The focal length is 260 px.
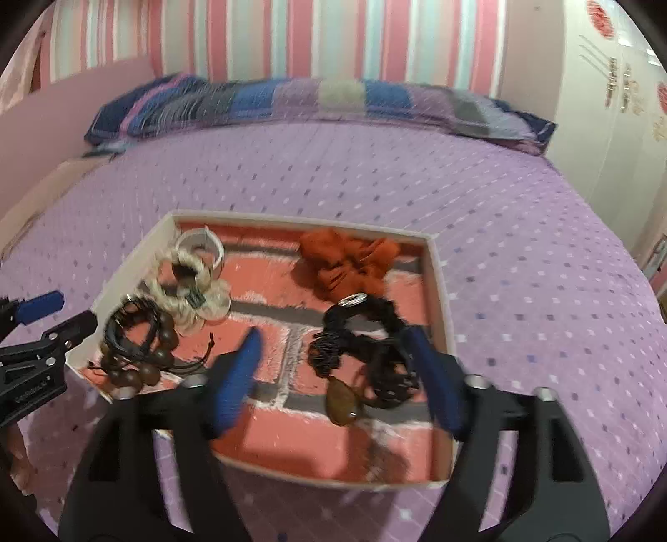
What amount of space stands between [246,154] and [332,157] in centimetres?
20.0

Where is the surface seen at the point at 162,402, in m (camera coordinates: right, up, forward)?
(-0.056, -0.045, 0.063)

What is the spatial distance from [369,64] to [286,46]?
0.488 m

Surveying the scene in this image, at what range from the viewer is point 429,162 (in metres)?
0.526

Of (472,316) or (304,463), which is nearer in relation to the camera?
(304,463)

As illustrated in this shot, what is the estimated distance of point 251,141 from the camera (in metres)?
0.618

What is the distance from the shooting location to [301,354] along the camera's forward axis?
7.95 inches

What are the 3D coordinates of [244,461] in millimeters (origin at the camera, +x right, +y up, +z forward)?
(-62, -137, 134)

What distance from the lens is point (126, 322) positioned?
192 mm

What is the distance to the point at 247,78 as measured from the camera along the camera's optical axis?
1200mm

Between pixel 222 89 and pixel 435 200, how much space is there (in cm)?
111.0

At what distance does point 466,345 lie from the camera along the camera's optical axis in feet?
0.672

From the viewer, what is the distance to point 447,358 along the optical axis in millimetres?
84

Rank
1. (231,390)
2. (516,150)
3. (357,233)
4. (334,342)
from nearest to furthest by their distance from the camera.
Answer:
(231,390), (334,342), (357,233), (516,150)

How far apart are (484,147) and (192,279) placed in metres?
0.904

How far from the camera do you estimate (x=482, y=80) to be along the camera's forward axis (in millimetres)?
1024

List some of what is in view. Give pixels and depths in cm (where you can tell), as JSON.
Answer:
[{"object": "orange scrunchie", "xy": [349, 262], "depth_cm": 23.7}, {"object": "white wardrobe", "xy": [617, 104]}, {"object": "dark cord-and-wooden-bead bracelets", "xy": [138, 346]}, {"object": "amber pendant", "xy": [342, 402], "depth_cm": 16.5}]

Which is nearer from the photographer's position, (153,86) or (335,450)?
(335,450)
